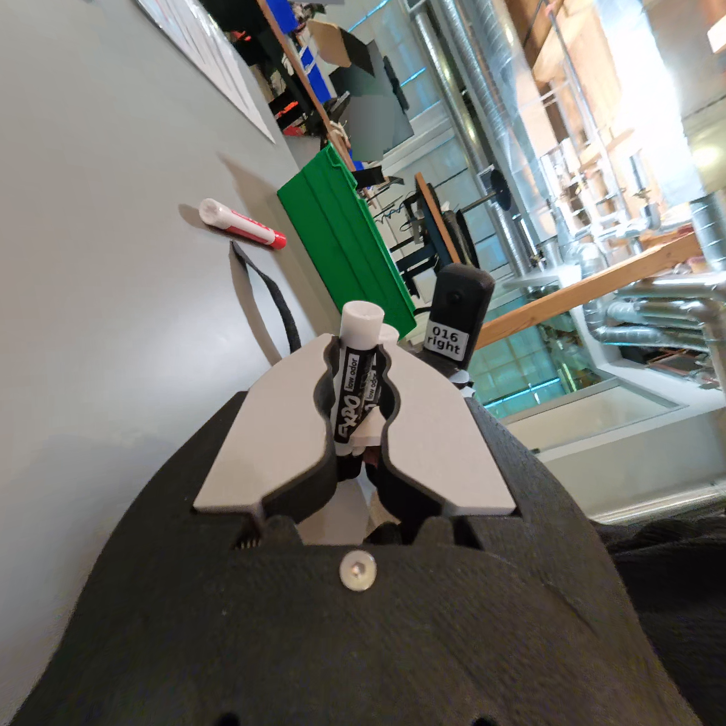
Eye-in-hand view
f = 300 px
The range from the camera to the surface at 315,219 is 0.445m.
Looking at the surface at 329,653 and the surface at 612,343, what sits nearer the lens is the surface at 329,653.
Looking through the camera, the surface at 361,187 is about 3.453m away.
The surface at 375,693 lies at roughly 0.038m from the camera.
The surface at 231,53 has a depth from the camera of 0.548m.
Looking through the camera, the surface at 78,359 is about 0.120m away.
